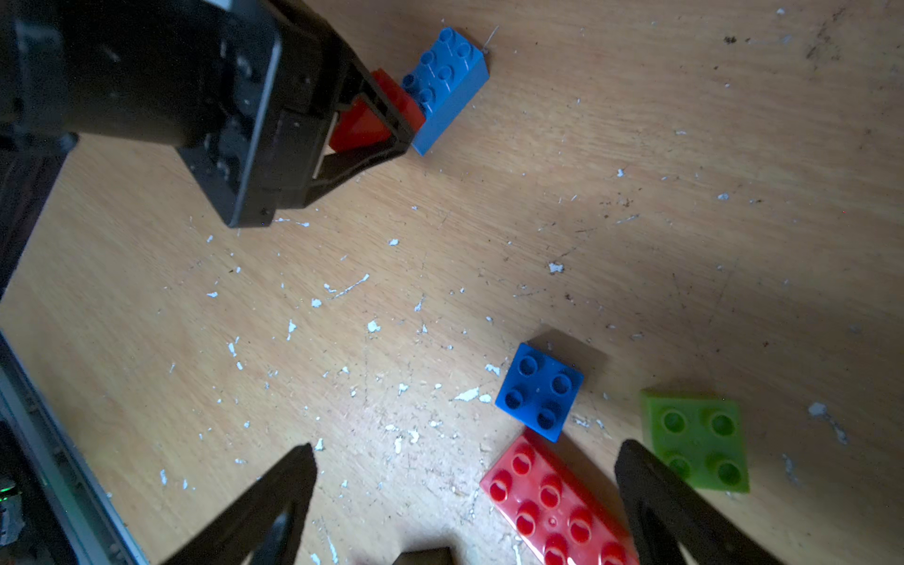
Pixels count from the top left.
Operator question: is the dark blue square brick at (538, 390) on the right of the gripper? Yes.
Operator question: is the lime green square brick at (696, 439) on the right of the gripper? Yes.
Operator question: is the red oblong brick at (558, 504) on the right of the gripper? Yes.
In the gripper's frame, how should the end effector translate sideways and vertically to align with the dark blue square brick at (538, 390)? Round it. To center the dark blue square brick at (538, 390) on the tool axis, the gripper moves 4cm right and 2cm down.
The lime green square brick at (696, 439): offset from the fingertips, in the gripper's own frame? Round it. In the end effector's frame, the offset from the fingertips to the lime green square brick at (696, 439) is 9cm right, 2cm down and 2cm forward.
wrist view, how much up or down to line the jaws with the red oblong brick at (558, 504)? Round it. Viewed through the wrist-mounted camera, the red oblong brick at (558, 504) is displaced vertically from the gripper's boresight by 5cm down.
